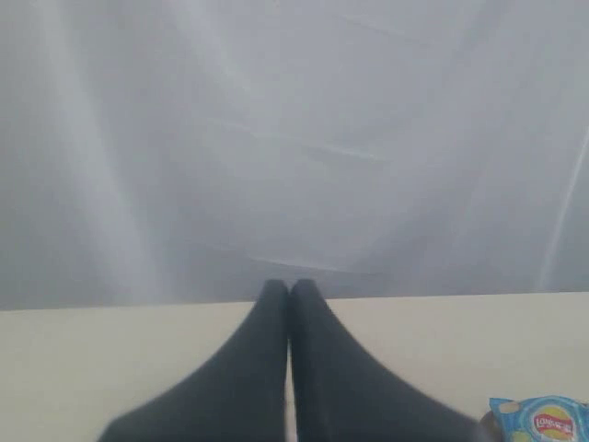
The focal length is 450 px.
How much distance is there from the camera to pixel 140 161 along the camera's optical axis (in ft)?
2.54

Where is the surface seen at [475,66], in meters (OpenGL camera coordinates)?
(0.337, 0.247, -0.843)

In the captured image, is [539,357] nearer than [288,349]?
No

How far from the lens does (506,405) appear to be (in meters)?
0.50

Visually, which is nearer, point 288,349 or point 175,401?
point 175,401

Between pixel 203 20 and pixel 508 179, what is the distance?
26.87 inches

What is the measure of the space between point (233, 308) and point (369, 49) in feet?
1.61

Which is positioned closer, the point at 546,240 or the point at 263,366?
the point at 263,366

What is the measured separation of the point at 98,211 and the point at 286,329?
2.554 feet

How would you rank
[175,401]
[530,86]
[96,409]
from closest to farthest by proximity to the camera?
[175,401], [96,409], [530,86]

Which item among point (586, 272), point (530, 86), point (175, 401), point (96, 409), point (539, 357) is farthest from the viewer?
point (586, 272)

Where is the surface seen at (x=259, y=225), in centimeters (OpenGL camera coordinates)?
(-6.4, -4.7, -88.2)

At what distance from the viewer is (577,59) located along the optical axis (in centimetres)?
87.9

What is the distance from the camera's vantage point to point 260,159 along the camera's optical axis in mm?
828

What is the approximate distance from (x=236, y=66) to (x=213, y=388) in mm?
737

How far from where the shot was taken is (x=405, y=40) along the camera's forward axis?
2.616 feet

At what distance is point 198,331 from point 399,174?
0.50 meters

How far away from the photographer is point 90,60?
0.70m

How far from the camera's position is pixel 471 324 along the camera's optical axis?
0.74 metres

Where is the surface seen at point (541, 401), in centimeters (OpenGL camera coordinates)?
(26.4, -21.3, -48.5)

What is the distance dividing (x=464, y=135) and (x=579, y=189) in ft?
1.09

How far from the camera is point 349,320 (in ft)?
2.29

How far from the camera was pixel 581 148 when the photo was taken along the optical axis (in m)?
0.97
